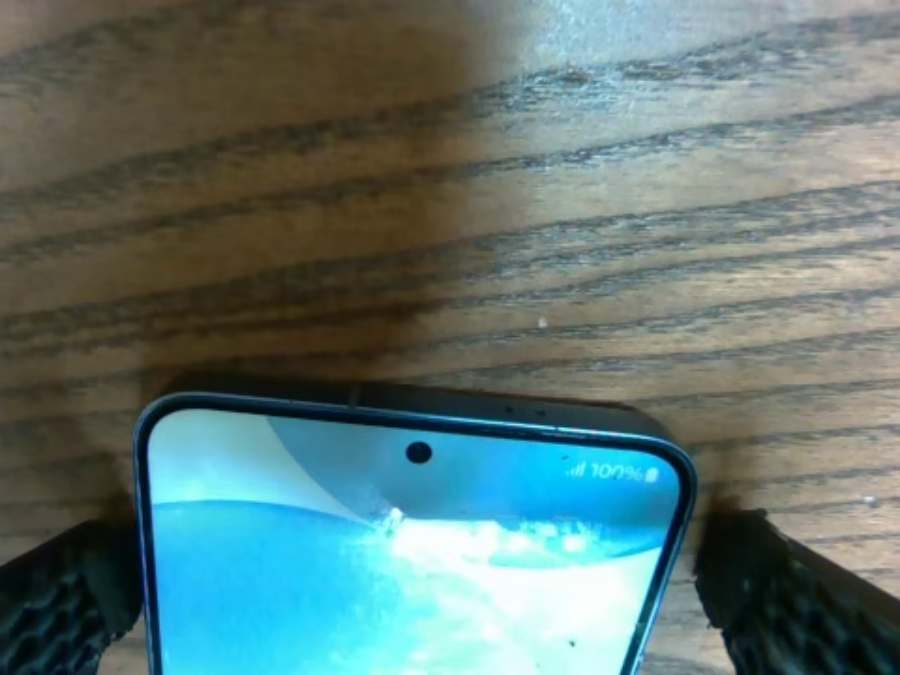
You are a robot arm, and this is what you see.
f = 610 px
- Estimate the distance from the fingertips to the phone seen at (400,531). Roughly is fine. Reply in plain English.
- The distance separating the phone seen at (400,531) from the fingertips is 1 centimetre.
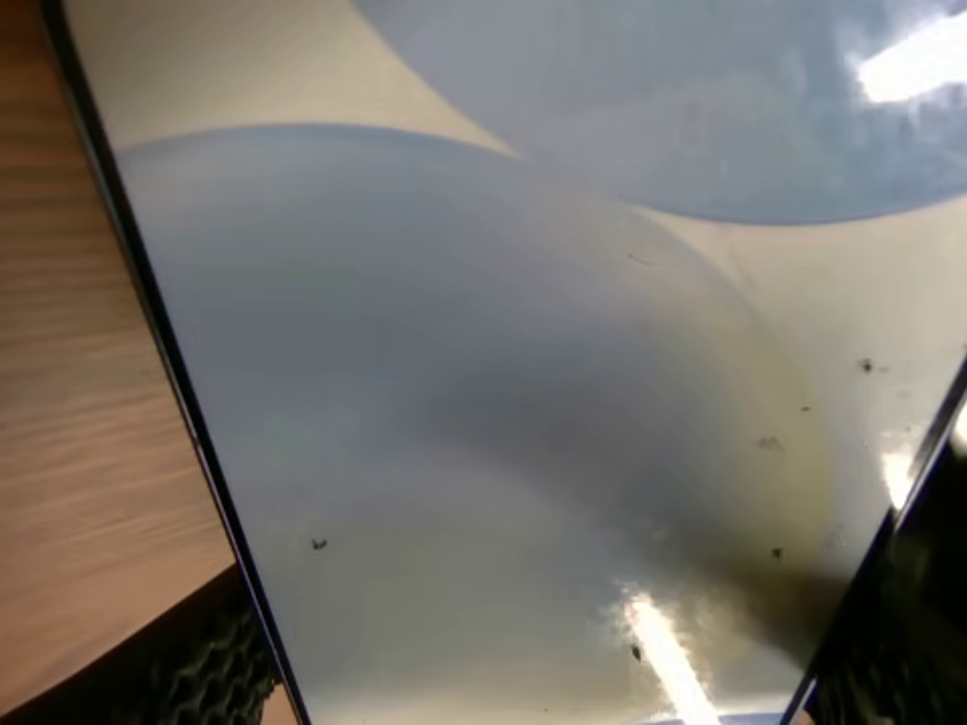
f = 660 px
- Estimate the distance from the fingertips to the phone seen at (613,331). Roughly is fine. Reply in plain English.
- The distance separating the phone seen at (613,331) from the fingertips is 5 centimetres.
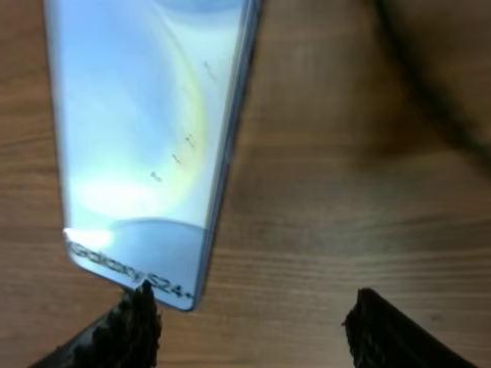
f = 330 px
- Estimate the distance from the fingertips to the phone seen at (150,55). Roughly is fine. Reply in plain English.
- The distance separating the phone seen at (150,55) from the fingertips is 9 centimetres.
